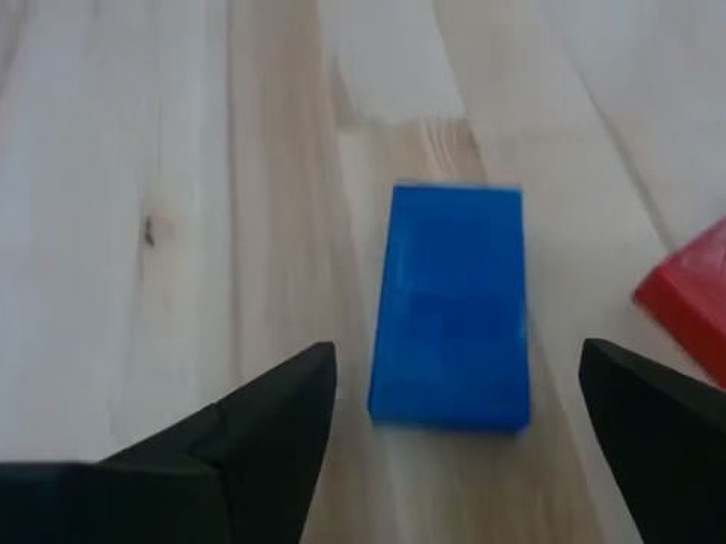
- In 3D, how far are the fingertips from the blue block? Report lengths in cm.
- approximately 1.4 centimetres
